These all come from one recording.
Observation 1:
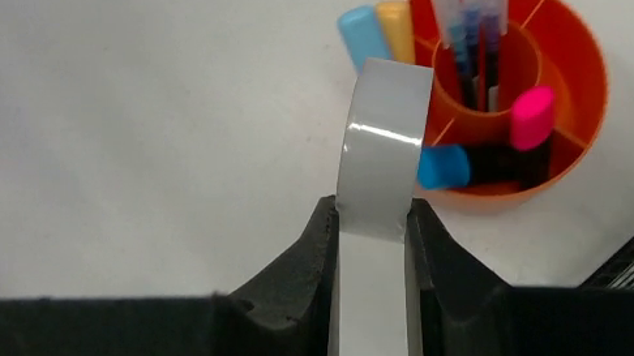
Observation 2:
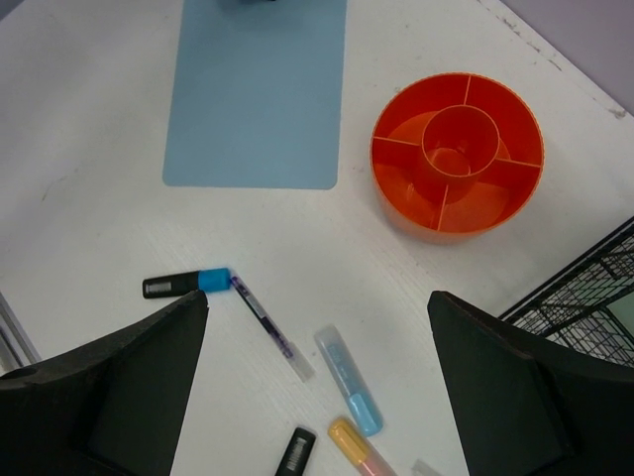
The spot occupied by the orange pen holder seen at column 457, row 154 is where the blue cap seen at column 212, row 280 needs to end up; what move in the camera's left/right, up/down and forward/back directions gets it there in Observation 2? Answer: right 263 millimeters, up 134 millimeters and back 34 millimeters
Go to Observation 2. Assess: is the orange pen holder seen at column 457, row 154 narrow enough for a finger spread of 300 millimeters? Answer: yep
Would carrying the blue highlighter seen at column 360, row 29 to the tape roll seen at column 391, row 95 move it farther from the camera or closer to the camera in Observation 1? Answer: closer
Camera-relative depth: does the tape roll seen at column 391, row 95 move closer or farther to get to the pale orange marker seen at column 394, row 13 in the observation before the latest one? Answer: farther
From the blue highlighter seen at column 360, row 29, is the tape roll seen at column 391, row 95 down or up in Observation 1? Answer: down
